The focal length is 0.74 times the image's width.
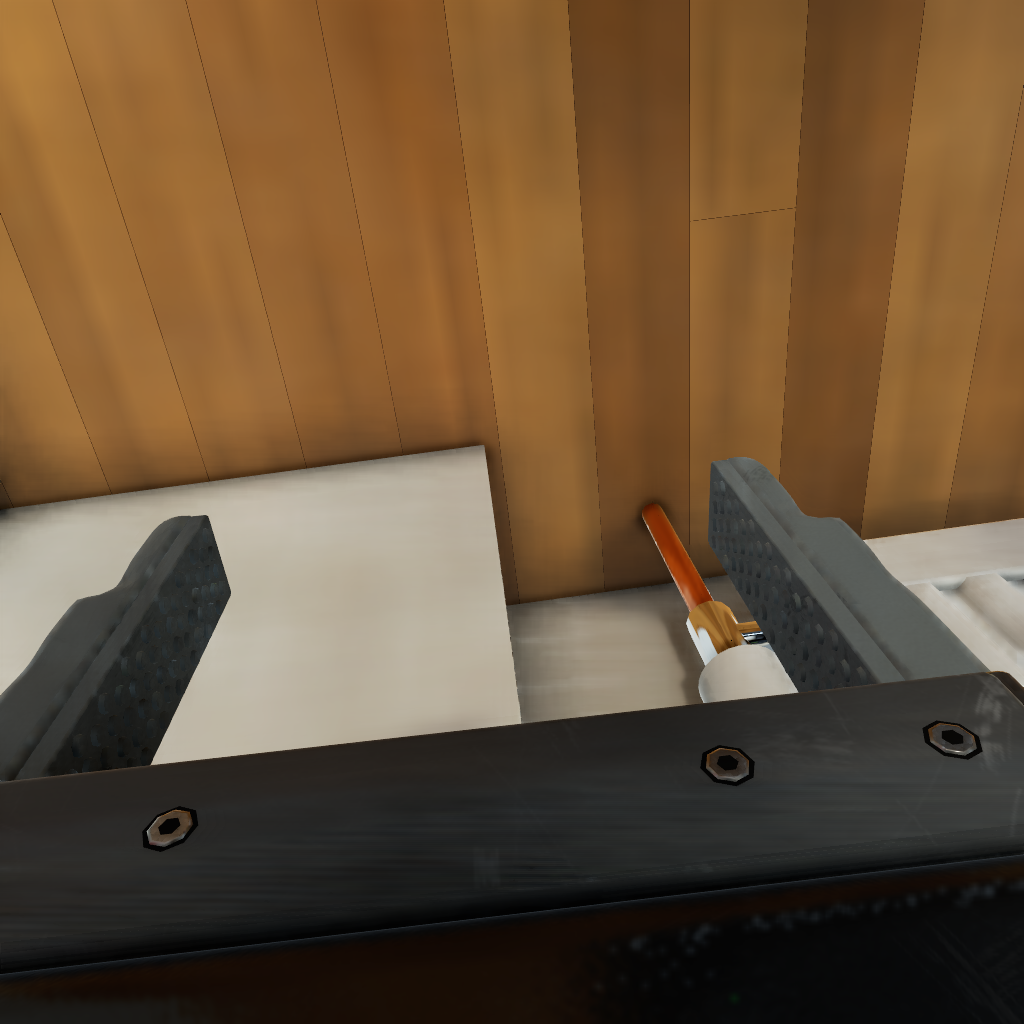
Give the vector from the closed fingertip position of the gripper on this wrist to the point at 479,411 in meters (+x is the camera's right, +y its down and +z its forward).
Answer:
(-0.011, -0.069, 0.332)

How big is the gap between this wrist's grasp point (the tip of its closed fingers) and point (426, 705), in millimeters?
145

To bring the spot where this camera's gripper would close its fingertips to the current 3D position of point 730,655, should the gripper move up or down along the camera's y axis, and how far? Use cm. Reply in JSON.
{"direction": "down", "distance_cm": 6.5}

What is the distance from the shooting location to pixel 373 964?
55 mm

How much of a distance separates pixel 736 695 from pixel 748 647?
0.031 metres

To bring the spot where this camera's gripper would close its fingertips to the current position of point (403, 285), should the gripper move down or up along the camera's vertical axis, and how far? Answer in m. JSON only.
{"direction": "up", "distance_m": 0.138}

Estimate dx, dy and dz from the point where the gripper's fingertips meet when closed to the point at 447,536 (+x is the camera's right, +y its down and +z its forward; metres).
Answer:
(-0.024, 0.009, 0.239)

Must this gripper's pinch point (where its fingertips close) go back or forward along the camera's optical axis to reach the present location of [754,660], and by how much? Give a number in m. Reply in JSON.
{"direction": "forward", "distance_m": 0.197}

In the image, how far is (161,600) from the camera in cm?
13.2

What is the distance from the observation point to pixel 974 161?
450 mm

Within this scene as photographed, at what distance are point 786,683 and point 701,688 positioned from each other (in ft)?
0.140

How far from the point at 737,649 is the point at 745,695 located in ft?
0.098

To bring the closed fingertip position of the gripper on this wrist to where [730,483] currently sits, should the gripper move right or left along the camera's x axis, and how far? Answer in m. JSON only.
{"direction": "right", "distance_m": 0.052}

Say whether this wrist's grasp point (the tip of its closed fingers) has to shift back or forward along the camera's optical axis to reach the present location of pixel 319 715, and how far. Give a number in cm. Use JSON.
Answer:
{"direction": "forward", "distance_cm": 12.7}

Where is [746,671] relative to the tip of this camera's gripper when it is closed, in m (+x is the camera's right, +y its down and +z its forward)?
(0.119, 0.071, 0.191)

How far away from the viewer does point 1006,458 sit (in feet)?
1.788

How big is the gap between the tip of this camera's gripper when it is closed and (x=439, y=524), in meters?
0.253

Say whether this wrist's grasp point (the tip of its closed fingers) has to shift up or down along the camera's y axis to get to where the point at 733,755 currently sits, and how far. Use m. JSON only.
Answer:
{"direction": "down", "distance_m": 0.019}

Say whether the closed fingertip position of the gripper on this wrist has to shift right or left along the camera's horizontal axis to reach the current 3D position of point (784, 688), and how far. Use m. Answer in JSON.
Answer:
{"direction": "right", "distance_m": 0.132}

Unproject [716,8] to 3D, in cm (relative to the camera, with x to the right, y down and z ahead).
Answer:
(10.8, -26.6, 40.3)
